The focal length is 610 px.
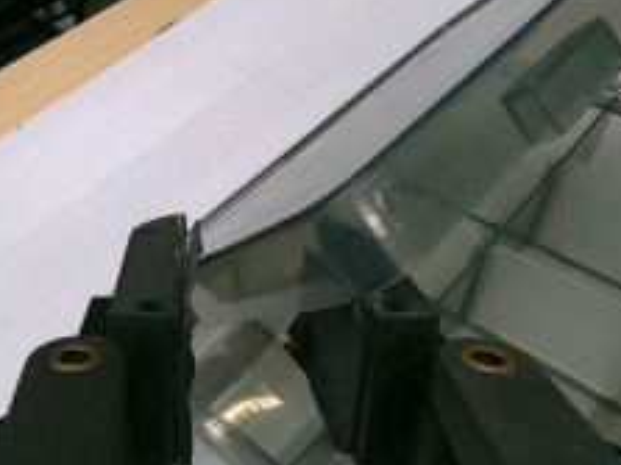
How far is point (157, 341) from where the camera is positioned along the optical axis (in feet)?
0.257

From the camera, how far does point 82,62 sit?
15.66 inches

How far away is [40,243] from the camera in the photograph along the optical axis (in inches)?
10.13

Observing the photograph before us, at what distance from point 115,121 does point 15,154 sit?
0.056 metres

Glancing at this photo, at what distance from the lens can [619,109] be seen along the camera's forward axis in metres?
0.257

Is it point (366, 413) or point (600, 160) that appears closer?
point (366, 413)

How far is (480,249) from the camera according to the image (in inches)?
7.78

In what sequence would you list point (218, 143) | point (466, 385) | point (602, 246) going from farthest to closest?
point (218, 143) → point (602, 246) → point (466, 385)

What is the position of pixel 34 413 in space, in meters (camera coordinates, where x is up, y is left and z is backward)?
(-0.019, 0.030, -0.060)

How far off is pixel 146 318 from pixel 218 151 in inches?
8.96

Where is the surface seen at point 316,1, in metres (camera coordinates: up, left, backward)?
(0.144, -0.002, -0.392)

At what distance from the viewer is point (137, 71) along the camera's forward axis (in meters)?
0.346

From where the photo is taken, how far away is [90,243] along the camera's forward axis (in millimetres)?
257

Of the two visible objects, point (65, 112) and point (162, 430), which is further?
point (65, 112)

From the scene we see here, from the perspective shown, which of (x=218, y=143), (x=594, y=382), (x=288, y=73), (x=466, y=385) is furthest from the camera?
(x=288, y=73)

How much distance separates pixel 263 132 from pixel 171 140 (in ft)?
0.153

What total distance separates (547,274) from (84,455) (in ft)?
0.540

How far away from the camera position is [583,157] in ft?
0.828

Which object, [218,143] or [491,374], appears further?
[218,143]

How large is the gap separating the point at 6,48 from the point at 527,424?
1.834m

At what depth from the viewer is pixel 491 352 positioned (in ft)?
0.263

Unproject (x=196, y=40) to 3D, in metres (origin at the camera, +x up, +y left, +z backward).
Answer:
(0.116, 0.070, -0.366)

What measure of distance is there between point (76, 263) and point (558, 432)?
22.3cm
